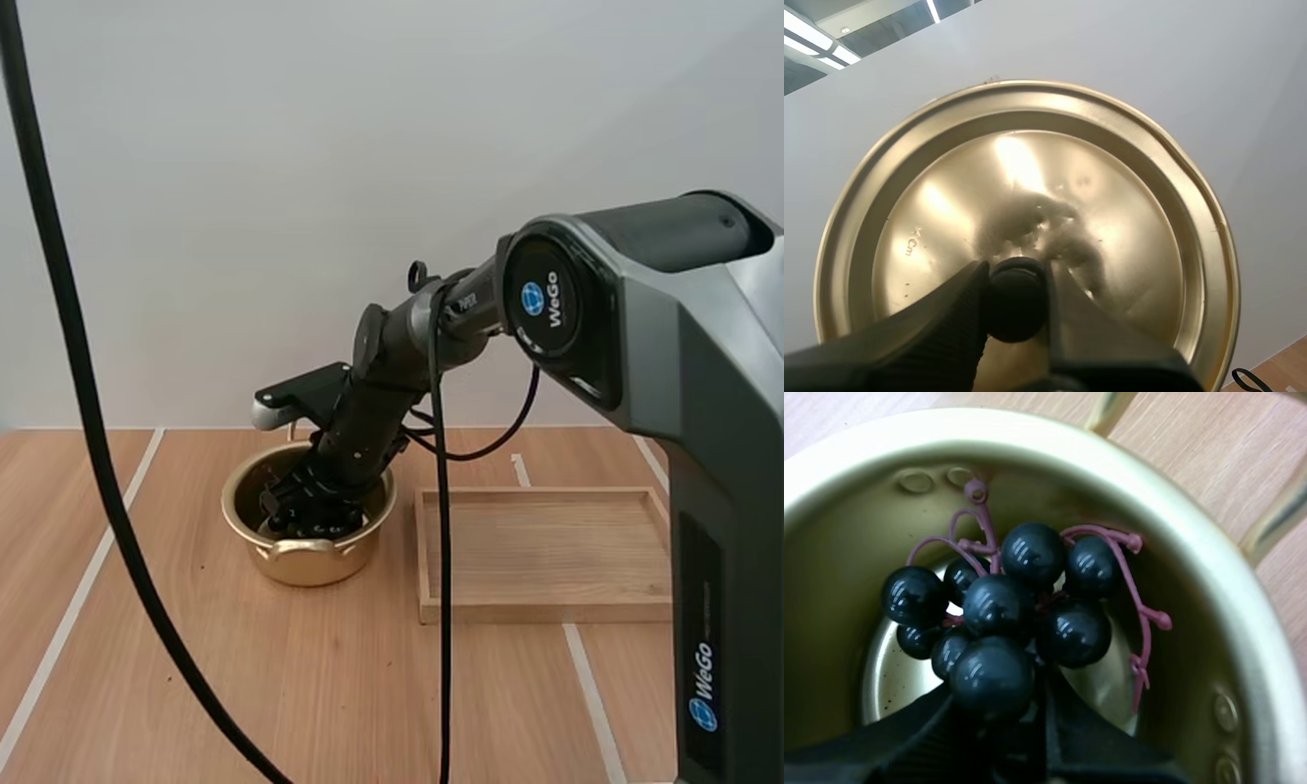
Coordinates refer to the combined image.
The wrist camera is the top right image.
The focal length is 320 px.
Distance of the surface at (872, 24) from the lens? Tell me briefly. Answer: 511 millimetres or so.
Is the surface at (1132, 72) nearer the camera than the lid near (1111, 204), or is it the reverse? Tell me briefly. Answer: That's the lid near (1111, 204).
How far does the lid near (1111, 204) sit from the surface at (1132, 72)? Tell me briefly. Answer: 459 millimetres
